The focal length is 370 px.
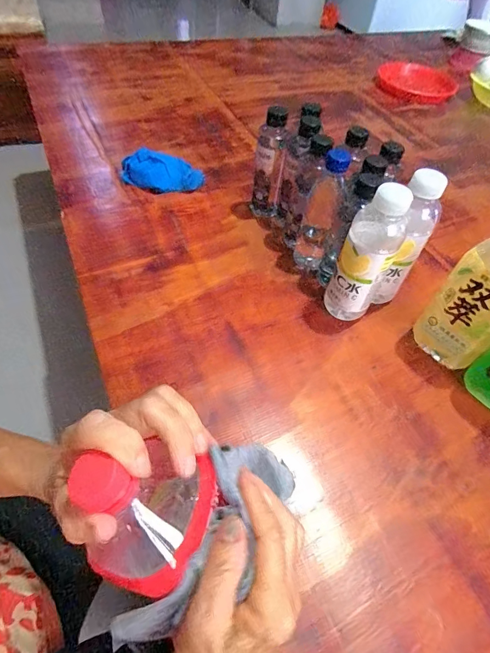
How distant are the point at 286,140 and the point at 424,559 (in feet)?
1.910

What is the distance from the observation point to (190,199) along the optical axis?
708 millimetres

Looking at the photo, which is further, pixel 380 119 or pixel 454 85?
pixel 454 85

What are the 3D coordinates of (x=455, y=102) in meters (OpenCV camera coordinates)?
(0.641, -0.685, 1.141)

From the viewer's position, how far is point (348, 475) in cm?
41.9

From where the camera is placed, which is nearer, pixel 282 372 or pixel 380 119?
pixel 282 372

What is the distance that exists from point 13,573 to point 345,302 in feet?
1.602

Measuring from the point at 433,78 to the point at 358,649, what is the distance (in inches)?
58.83

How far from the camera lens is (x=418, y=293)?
60.0cm

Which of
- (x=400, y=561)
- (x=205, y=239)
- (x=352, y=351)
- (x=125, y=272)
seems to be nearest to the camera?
(x=400, y=561)

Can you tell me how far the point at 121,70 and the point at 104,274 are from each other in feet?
2.841

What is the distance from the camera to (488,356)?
0.453 metres

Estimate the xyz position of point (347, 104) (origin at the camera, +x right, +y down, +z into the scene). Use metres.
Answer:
(0.292, -0.632, 1.063)

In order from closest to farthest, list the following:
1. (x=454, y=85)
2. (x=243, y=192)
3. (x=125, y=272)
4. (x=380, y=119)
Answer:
(x=125, y=272), (x=243, y=192), (x=380, y=119), (x=454, y=85)

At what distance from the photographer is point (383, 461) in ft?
1.411

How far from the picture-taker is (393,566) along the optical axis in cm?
36.8

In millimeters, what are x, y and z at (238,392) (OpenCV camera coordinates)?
(-8, 82, 466)

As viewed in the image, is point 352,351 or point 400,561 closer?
point 400,561

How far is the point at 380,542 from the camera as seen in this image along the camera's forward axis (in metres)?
0.381

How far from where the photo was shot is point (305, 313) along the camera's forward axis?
0.559 m

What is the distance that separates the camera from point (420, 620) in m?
0.343

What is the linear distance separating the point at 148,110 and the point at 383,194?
0.779 metres

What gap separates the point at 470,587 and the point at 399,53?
66.74 inches
